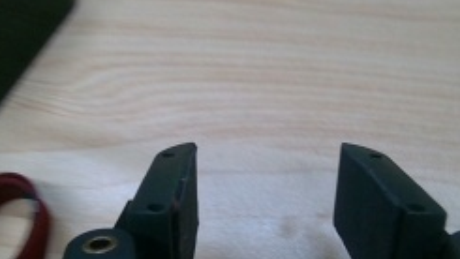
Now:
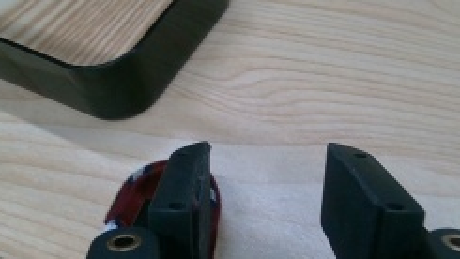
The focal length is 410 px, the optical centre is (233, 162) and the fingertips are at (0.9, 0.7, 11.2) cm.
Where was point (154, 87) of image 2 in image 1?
out of view
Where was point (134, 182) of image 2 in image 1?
out of view
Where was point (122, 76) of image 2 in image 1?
out of view
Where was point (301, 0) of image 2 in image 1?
out of view
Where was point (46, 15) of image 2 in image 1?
out of view
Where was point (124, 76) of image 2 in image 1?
out of view
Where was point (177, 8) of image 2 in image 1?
[2, 11]
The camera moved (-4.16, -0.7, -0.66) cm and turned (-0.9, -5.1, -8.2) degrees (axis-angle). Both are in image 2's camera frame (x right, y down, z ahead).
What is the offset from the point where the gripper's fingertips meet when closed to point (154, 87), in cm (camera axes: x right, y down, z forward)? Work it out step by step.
Same point in image 1: out of view, so can't triangulate
Estimated depth ≈ 16.1 cm
Right of the camera = (x − centre x) × depth ÷ focal length = (154 − 233) × 16.1 ÷ 410 = -3.1 cm
Down from the camera = (y − centre y) × depth ÷ focal length = (87 − 162) × 16.1 ÷ 410 = -2.9 cm
From the fingertips = (right, down, depth) − fingertips = (-3.1, -2.9, 16.1) − (0.9, 0.7, 11.2) = (-4.0, -3.6, 4.9) cm
Between the fingers? no
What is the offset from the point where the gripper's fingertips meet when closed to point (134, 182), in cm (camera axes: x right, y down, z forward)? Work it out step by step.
Same point in image 1: out of view, so can't triangulate
Estimated depth ≈ 11.9 cm
Right of the camera = (x − centre x) × depth ÷ focal length = (134 − 233) × 11.9 ÷ 410 = -2.9 cm
Down from the camera = (y − centre y) × depth ÷ focal length = (182 − 162) × 11.9 ÷ 410 = 0.6 cm
From the fingertips = (right, down, depth) − fingertips = (-2.9, 0.6, 11.9) − (0.9, 0.7, 11.2) = (-3.8, -0.1, 0.7) cm
Between the fingers? maybe
